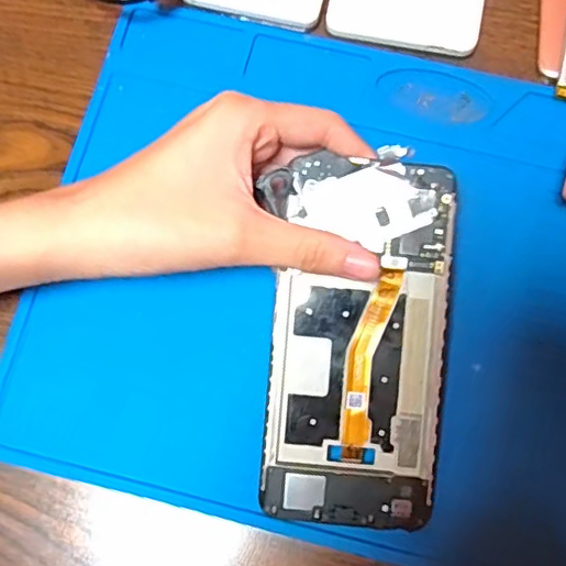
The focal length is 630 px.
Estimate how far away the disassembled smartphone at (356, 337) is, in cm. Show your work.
Edge pixels: (354, 157), (329, 524)
Real size across the line of sight ≈ 15.2 cm
Apparent size = √((354 - 329)² + (524 - 157)²) = 368 px
Distance from the camera = focal length · real size / apparent size = 630 · 15.2 / 368 = 26.0 cm
